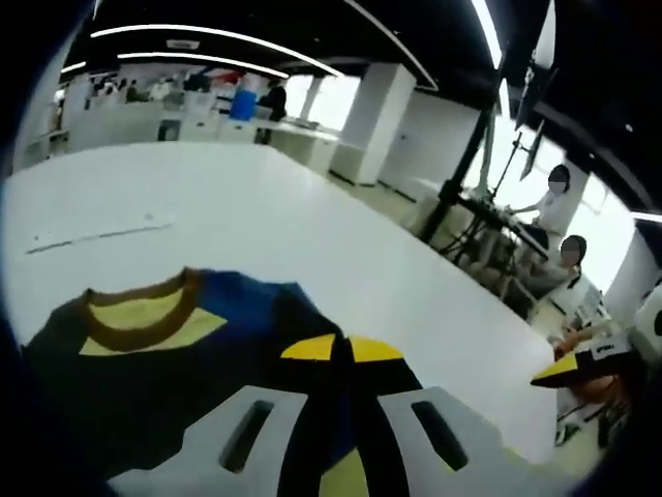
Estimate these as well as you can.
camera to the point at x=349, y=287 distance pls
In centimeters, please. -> 25.2 centimeters
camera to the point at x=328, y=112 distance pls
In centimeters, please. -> 452.3 centimeters
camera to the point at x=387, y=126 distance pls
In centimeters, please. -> 357.4 centimeters
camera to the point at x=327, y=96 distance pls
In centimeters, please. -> 447.9 centimeters
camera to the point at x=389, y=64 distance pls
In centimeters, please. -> 290.7 centimeters
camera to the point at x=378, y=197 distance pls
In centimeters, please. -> 372.1 centimeters
